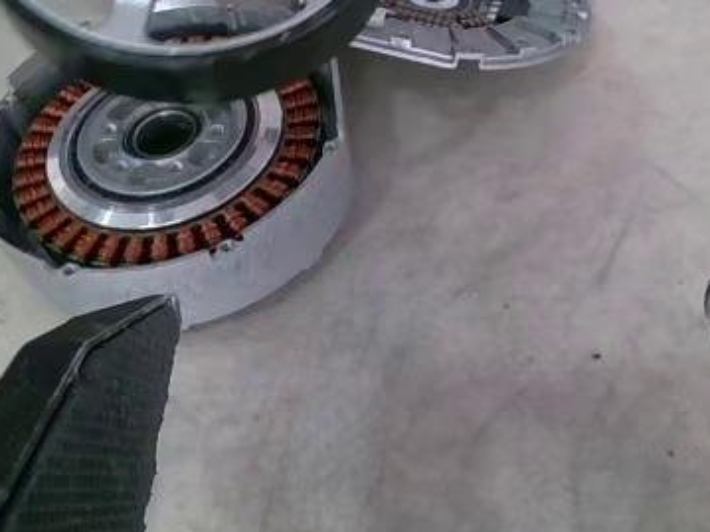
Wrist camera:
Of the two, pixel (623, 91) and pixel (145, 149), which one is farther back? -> pixel (623, 91)
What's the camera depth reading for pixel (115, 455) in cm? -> 8.0cm
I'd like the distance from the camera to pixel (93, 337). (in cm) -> 7.9cm
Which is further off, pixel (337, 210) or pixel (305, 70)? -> pixel (337, 210)
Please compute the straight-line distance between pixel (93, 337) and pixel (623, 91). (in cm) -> 19.1cm
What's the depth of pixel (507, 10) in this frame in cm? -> 22.1cm
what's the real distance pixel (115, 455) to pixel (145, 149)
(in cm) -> 12.7cm
